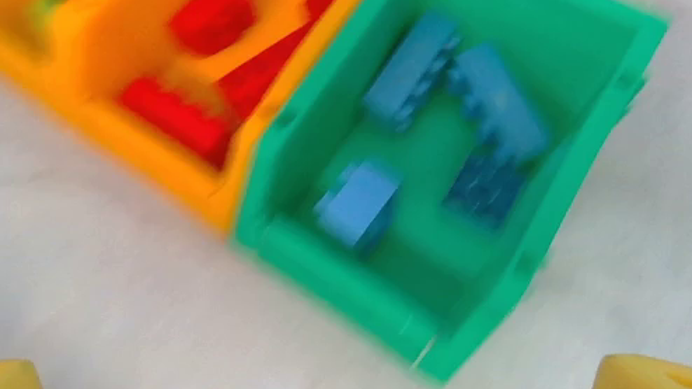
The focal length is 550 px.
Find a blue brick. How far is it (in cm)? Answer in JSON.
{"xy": [402, 87], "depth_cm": 28.3}
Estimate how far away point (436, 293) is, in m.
0.28
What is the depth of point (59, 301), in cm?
31.0
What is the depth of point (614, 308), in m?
0.27
